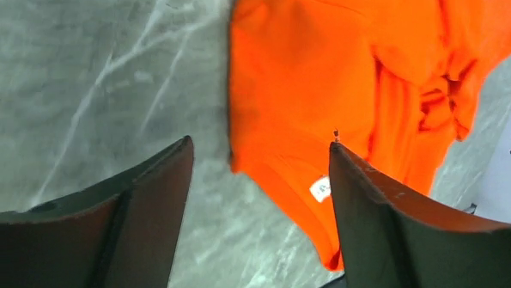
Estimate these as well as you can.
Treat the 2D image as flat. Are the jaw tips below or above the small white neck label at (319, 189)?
above

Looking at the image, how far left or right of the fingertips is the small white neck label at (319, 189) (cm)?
4.6 centimeters to the right

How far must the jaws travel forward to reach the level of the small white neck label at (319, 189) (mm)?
51 millimeters

